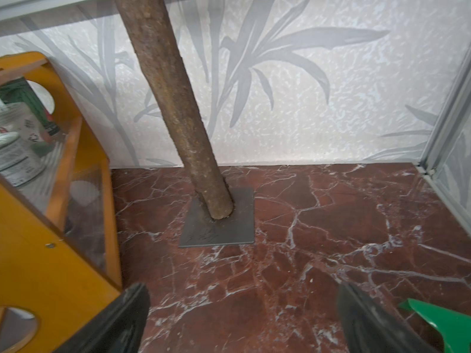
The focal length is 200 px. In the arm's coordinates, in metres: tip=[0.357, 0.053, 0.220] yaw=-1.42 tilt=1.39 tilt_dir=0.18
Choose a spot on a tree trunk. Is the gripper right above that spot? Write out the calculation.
Tree trunk: pixel (176, 120)
Going straight down, the gripper lands: below the picture
Offset right in the picture ~ -0.094 m
Offset up in the picture ~ 0.224 m
Picture right, in the arm's axes = (cos(yaw), sin(yaw)) = (cos(-1.42), sin(-1.42)) = (0.150, -0.989)
Picture up, in the arm's axes = (-sin(yaw), cos(yaw)) = (0.989, 0.150)
Move = offset right * picture right + offset up * picture up = -0.094 * (0.150, -0.989) + 0.224 * (0.989, 0.150) = (0.207, 0.127) m
Goal = tip + move = (0.357, 0.053) + (0.207, 0.127) = (0.564, 0.180) m
Length of the move = sqrt(0.207**2 + 0.127**2) = 0.243 m
Lined up (within 0.02 m)? 0.243 >= 0.02, so no
